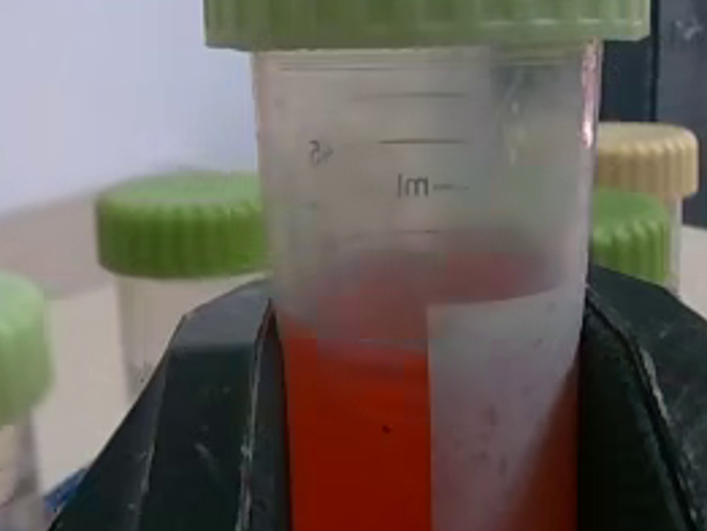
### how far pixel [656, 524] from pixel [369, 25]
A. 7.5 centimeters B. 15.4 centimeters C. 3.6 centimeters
C

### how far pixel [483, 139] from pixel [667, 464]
2.4 centimeters.

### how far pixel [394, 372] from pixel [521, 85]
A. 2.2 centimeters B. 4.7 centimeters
A

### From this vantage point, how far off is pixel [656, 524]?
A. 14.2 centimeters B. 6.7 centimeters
B

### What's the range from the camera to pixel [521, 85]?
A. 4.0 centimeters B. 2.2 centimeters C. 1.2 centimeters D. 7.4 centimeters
D

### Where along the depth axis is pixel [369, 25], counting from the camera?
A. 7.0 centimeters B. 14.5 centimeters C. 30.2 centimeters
A

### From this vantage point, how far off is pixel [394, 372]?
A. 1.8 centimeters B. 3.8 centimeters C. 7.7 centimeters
C

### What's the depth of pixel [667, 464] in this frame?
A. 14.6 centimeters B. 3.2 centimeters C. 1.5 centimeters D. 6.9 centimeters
D

